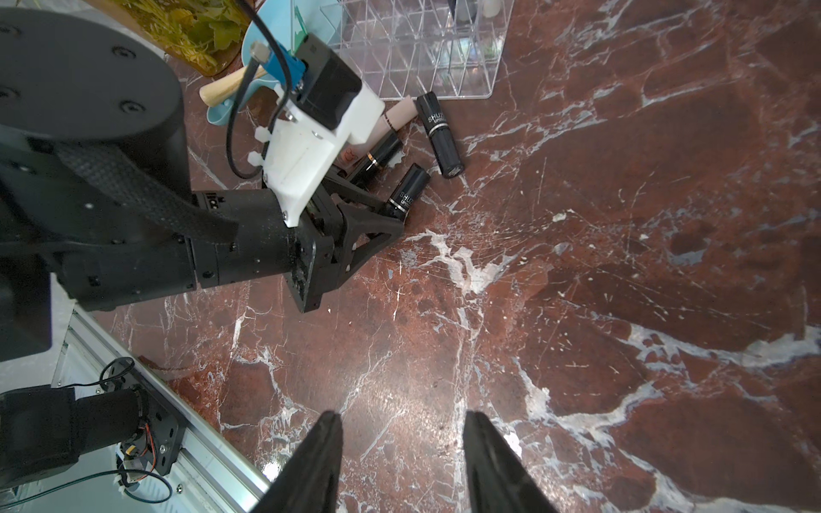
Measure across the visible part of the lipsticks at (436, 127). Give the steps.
Real span ≈ 7.7 cm
Endpoints: (423, 94), (455, 176)
Apparent span = √((455 − 423)² + (176 − 94)²) = 88 px
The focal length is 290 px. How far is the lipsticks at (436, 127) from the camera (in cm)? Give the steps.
Distance = focal length × real span / apparent span = 290 × 7.7 / 88 = 25.4 cm
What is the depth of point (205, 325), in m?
0.38
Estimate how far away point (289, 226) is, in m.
0.19
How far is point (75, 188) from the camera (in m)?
0.10
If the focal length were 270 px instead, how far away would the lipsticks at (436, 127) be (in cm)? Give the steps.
Distance = focal length × real span / apparent span = 270 × 7.7 / 88 = 23.6 cm
